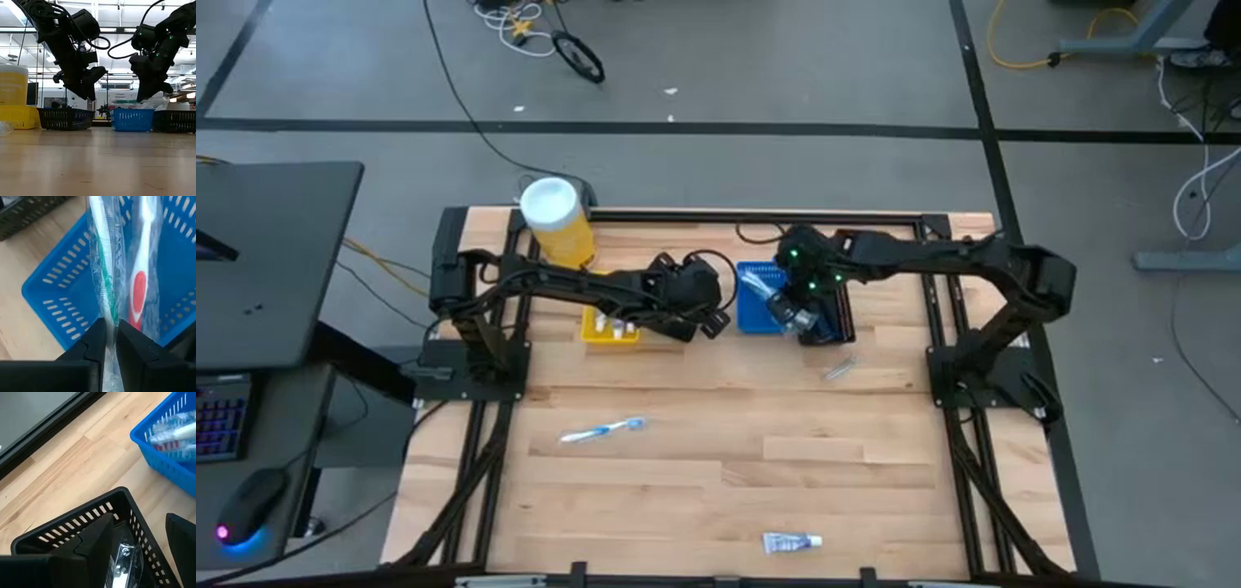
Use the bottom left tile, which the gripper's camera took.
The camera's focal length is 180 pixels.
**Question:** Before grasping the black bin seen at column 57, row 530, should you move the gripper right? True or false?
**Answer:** False

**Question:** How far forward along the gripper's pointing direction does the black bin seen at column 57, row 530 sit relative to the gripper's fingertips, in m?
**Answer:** About 0.043 metres

